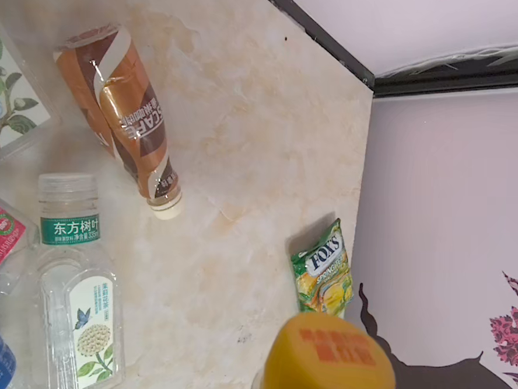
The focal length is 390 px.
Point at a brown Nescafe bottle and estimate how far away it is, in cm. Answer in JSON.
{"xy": [97, 59], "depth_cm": 28.5}
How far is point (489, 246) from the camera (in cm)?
65.0
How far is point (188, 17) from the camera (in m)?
0.414
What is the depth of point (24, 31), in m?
0.299
